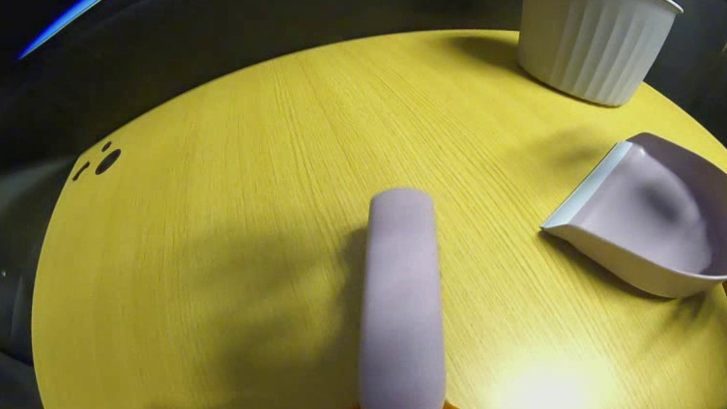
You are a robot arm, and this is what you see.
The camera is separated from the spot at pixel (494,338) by 5.6 inches.
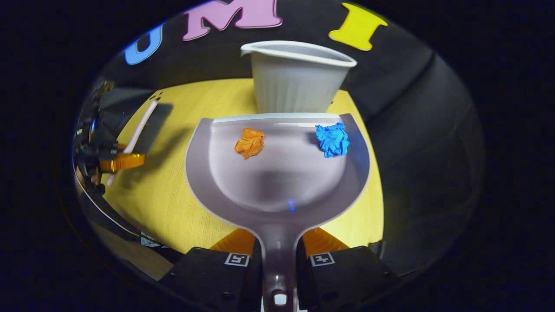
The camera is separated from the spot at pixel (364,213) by 9.8 inches.
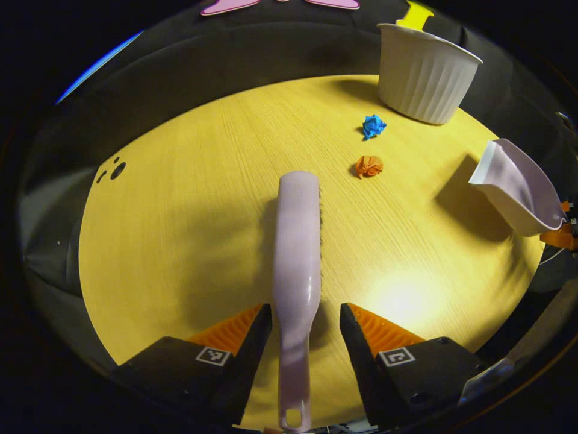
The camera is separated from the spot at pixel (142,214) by 9.0 inches.
